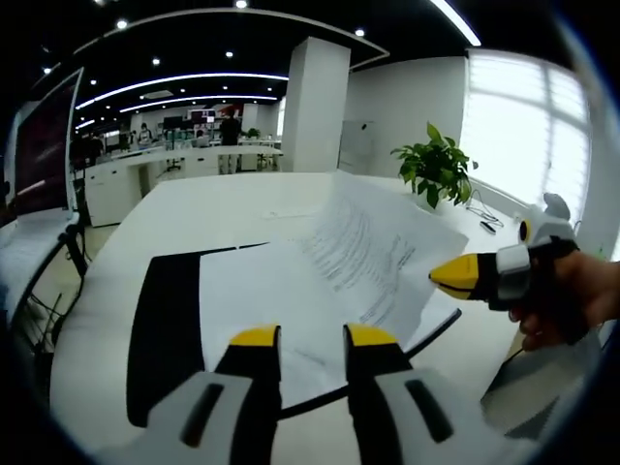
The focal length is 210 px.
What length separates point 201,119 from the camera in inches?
148.64

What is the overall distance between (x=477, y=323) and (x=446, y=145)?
781 mm

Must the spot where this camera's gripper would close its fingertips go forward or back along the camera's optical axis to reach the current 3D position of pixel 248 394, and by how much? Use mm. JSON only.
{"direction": "back", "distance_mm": 63}

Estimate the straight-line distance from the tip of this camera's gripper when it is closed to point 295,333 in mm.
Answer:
127

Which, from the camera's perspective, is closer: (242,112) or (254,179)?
(254,179)

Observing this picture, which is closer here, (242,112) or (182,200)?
(182,200)

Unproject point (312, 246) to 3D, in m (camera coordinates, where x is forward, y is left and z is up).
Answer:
(0.399, 0.000, -0.028)

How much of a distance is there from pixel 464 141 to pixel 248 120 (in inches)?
246.94

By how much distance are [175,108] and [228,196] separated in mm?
6911

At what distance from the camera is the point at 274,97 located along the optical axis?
564.6cm

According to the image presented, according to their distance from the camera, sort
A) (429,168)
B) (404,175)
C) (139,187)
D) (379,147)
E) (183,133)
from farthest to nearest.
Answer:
1. (183,133)
2. (379,147)
3. (139,187)
4. (404,175)
5. (429,168)

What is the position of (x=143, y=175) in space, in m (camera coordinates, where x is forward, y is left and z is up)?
(2.087, 2.405, 0.807)

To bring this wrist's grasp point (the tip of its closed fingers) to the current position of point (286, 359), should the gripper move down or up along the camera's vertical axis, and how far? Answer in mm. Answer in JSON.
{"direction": "down", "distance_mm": 81}

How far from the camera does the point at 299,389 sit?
6.27 inches

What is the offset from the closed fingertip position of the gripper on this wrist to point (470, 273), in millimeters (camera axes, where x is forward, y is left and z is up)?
(13, -126, 25)

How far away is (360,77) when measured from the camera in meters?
3.06

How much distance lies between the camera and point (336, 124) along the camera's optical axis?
2.77 metres

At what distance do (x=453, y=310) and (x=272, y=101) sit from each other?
7.37 meters

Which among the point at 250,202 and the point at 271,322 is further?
the point at 250,202

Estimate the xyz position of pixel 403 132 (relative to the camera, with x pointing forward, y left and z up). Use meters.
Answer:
(2.515, -1.331, 1.465)

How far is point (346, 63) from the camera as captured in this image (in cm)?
227.3

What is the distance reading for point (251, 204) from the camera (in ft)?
1.99

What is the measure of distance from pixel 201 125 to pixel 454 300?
5.29 metres

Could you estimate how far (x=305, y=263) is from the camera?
1.159 ft

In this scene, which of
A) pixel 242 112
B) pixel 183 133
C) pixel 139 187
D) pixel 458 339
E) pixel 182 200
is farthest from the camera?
pixel 242 112

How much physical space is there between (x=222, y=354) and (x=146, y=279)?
0.21m

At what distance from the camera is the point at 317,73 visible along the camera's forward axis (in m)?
2.23
